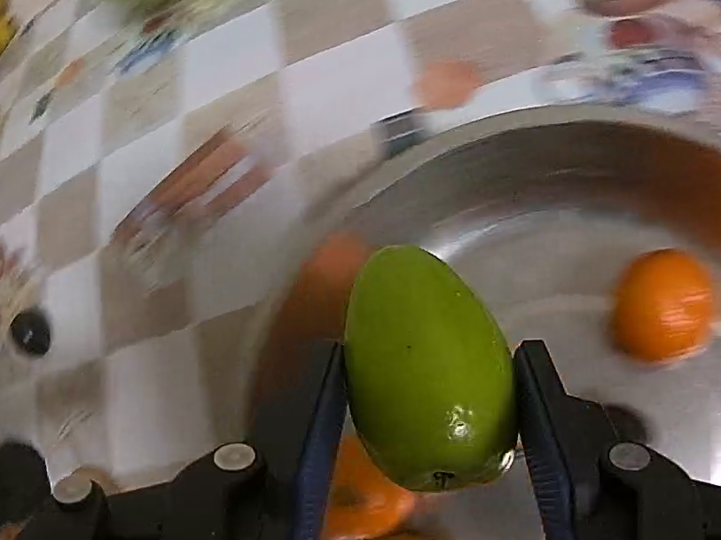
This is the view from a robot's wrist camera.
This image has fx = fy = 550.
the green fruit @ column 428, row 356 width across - 3.4 centimetres
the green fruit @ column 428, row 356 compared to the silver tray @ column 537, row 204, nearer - the green fruit
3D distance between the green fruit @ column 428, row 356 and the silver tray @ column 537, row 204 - 11.0 centimetres
